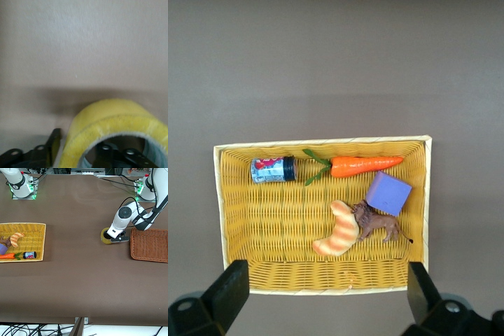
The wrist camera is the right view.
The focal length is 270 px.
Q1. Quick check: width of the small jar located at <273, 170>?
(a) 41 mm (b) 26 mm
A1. a

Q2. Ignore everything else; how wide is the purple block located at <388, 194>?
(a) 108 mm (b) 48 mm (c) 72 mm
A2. c

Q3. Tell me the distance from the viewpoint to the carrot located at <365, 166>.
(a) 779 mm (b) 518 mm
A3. b

